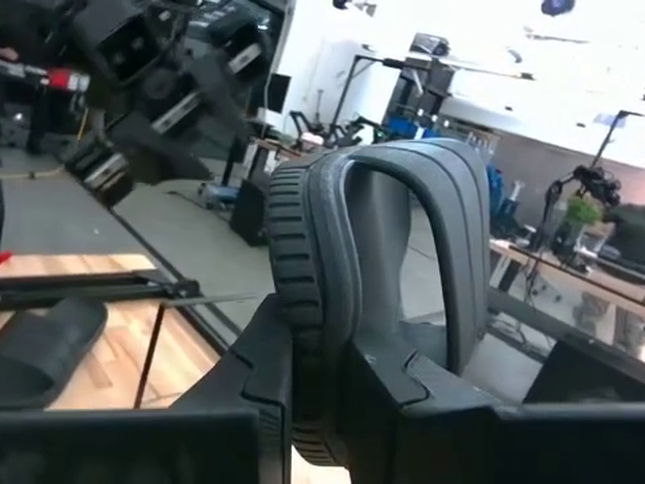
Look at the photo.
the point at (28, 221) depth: 2773 millimetres
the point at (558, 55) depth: 4459 millimetres
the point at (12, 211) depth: 2808 millimetres
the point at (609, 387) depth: 2239 millimetres
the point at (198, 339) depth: 724 millimetres
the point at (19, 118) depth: 3670 millimetres
